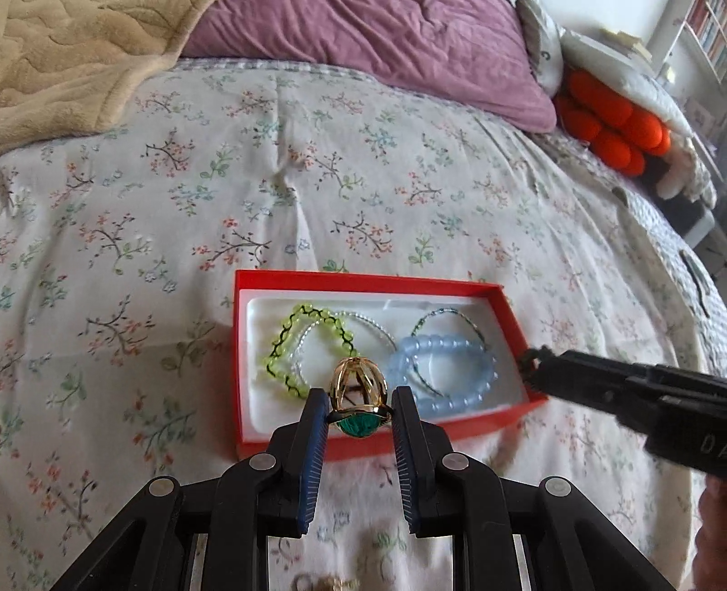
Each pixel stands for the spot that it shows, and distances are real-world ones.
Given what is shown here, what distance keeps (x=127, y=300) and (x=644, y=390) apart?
288mm

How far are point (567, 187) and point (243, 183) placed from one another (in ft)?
1.580

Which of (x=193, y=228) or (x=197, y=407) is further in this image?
(x=193, y=228)

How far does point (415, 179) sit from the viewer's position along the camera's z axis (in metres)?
0.354

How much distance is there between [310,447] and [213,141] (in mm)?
316

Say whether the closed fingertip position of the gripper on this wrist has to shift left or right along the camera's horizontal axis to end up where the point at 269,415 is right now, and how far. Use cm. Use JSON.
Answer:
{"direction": "left", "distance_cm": 4.5}

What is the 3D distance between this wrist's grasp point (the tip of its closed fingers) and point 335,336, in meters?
0.060

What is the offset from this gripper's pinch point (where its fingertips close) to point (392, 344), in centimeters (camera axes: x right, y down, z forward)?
(1.7, -1.2, 6.5)

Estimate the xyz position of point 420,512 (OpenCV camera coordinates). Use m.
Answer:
(0.013, 0.047, 0.065)

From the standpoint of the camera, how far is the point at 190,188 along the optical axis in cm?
26.2

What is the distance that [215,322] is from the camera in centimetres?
20.1

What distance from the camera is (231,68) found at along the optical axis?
35.3 centimetres

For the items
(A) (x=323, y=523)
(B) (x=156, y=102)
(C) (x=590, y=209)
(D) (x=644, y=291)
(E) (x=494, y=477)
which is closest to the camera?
(E) (x=494, y=477)

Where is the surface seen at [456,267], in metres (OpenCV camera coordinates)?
(0.088, -0.036, 0.306)

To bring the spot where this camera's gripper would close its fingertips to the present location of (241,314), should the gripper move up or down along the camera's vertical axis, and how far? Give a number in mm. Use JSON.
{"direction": "up", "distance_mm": 30}

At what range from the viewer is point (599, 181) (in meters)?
0.509

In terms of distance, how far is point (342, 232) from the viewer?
0.928 ft

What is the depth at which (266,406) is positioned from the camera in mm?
150

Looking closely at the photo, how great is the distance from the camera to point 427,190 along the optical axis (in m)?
0.354

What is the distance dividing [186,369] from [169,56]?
0.508 metres

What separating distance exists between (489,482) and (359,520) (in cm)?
12.8

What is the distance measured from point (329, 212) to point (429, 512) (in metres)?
0.265

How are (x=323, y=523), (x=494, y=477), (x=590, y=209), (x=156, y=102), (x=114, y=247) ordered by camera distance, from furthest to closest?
(x=590, y=209), (x=156, y=102), (x=114, y=247), (x=323, y=523), (x=494, y=477)

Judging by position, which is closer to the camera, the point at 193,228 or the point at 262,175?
the point at 193,228

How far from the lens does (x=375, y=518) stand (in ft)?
0.541

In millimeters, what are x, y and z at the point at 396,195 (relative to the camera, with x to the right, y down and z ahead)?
(34, -116, 336)
